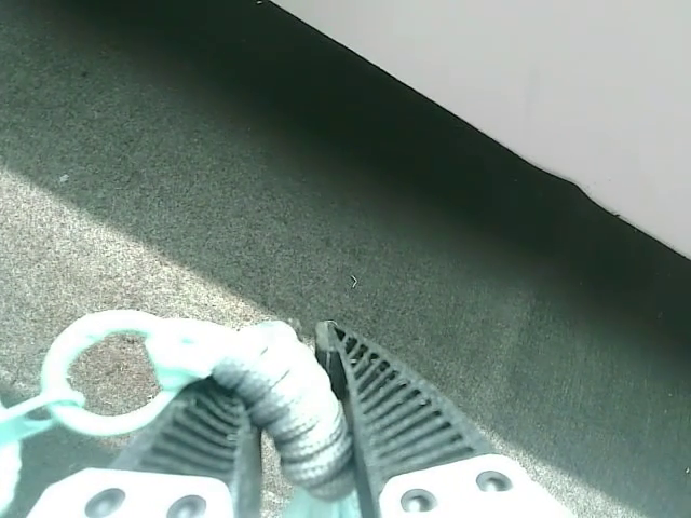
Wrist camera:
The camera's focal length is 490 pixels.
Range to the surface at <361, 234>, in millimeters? 326
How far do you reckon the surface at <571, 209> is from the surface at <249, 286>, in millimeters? 245
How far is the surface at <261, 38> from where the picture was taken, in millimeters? 354
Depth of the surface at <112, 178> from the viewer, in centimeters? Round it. 30
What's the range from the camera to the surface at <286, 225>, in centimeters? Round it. 31
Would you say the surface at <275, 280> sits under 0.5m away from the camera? Yes
